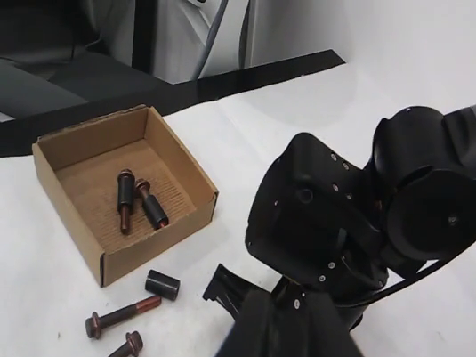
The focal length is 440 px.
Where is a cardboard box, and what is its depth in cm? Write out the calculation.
Location: (165, 229)
Endpoints: (61, 219), (183, 146)
Size in the image = sqrt((183 - 61)^2 + (219 - 146)^2) = 142 px
Real size ≈ 14.8 cm
Depth = focal length * real size / size in the image = 440 * 14.8 / 142 = 45.9 cm
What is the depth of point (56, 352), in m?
0.356
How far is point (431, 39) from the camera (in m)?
0.691
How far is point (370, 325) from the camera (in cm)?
45.8
